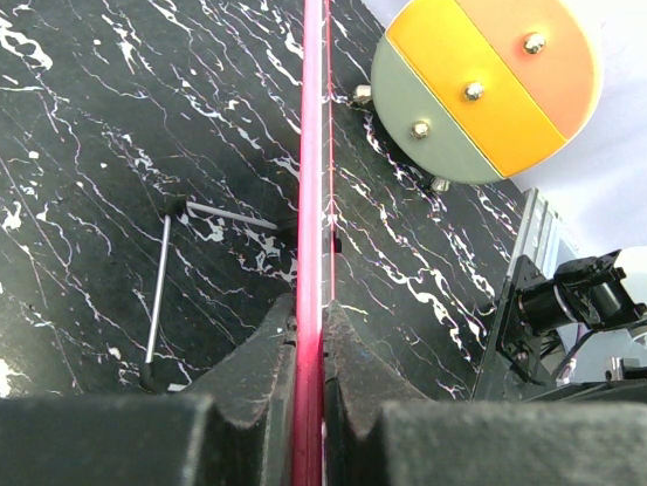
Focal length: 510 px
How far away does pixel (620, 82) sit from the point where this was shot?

73.6 centimetres

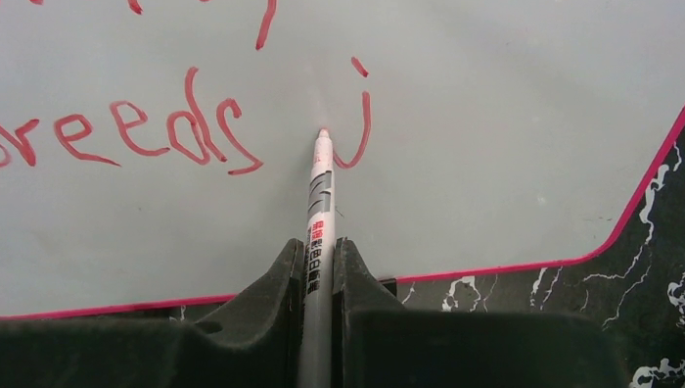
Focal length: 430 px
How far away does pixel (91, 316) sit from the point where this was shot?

27.2 centimetres

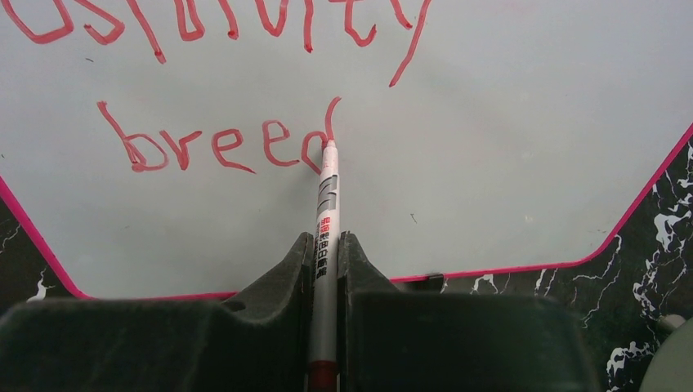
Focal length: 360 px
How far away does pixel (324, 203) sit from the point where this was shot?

14.8 centimetres

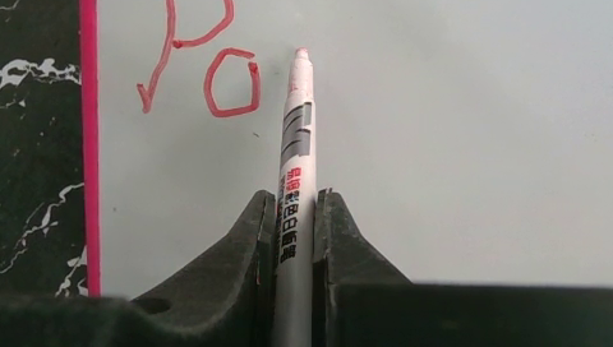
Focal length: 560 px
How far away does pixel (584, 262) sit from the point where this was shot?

29.4 centimetres

